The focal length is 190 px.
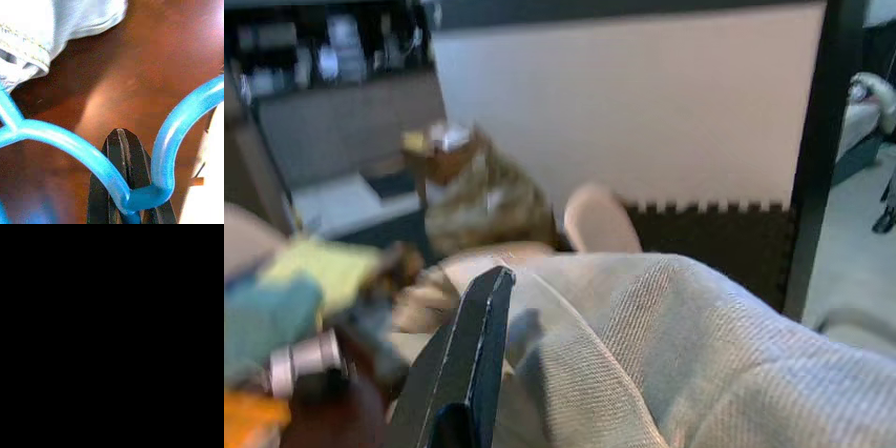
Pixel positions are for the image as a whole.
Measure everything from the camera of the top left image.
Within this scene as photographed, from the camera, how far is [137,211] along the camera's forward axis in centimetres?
6.2

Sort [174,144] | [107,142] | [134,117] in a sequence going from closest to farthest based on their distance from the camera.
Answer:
1. [174,144]
2. [107,142]
3. [134,117]

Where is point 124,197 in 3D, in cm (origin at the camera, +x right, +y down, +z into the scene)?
(0.4, 2.8, 6.3)

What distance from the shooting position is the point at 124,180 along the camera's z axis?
64 mm

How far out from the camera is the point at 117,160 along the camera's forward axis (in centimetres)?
7.4

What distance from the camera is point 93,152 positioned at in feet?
0.221

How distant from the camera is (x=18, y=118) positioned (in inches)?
2.83

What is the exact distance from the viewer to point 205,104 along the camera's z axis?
0.188 ft

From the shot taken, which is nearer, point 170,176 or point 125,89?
point 170,176

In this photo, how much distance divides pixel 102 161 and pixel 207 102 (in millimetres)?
39

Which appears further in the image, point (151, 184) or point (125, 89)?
point (125, 89)

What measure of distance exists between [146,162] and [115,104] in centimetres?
8.5

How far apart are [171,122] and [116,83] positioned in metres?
0.105

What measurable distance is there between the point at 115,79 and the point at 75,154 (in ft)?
0.341

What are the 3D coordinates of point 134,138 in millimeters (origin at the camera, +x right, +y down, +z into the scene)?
(11, 13, 92)

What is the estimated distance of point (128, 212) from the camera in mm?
63

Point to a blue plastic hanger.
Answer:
(49,134)

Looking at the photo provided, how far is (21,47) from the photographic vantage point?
0.278 ft
